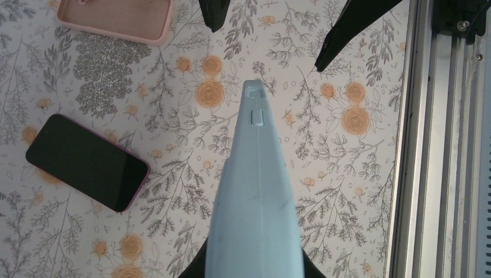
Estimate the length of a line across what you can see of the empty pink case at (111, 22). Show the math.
Real size ≈ 14.9 cm
Edge pixels: (59, 22), (169, 22)
Size in the image = 169 − 59 = 110 px
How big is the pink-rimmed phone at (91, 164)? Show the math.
Real size ≈ 14.9 cm
Edge pixels: (37, 133), (138, 191)
Size in the image = √((138 − 37)² + (191 − 133)²) = 116 px
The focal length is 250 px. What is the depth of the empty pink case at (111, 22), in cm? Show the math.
Distance from the camera = focal length × real size ÷ size in the image = 250 × 14.9 ÷ 110 = 33.9 cm
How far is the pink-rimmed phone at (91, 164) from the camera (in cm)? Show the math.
Distance from the camera = focal length × real size ÷ size in the image = 250 × 14.9 ÷ 116 = 32.1 cm
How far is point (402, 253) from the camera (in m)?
0.320
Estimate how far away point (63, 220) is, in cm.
31.2
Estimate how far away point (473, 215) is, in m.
0.327
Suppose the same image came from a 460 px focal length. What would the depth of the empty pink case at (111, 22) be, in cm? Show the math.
Distance from the camera = focal length × real size ÷ size in the image = 460 × 14.9 ÷ 110 = 62.3 cm
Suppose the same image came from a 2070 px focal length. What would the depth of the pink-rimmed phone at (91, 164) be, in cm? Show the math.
Distance from the camera = focal length × real size ÷ size in the image = 2070 × 14.9 ÷ 116 = 265.9 cm
